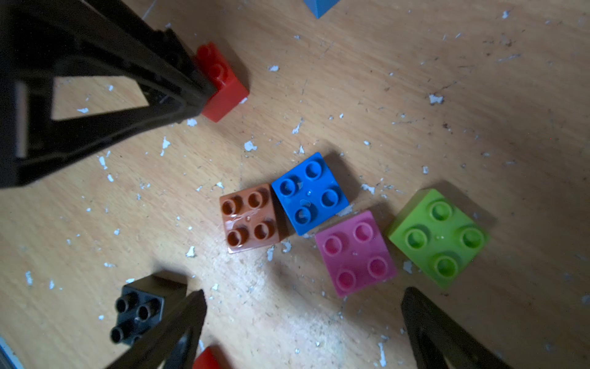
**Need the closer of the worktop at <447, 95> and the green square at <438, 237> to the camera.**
green square

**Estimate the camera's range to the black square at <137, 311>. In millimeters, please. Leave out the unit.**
119

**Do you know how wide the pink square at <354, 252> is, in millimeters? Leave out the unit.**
31

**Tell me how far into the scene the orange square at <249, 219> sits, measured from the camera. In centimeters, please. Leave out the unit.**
11.5

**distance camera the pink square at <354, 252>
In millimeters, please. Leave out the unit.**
104

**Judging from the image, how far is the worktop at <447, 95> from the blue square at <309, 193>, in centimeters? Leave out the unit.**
9.6

